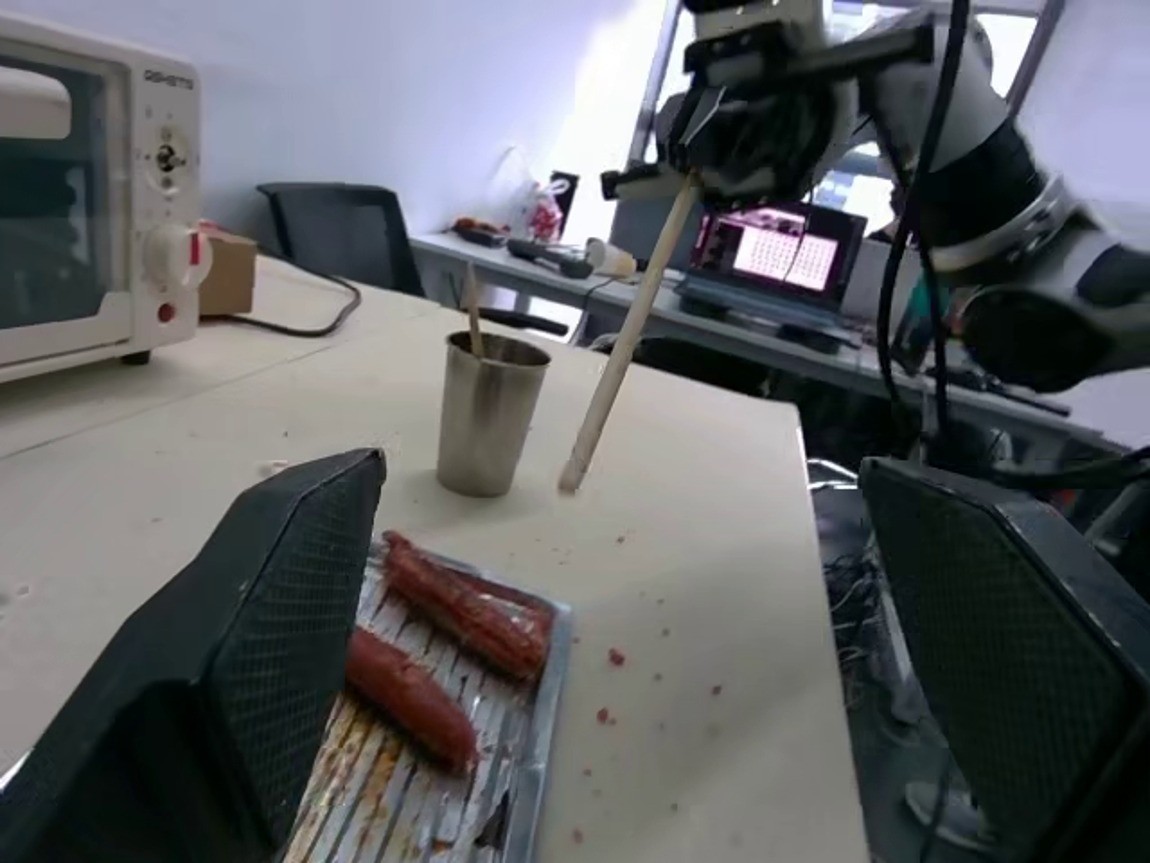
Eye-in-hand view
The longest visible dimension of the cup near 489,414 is 10 centimetres.
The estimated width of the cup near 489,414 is 5 centimetres.
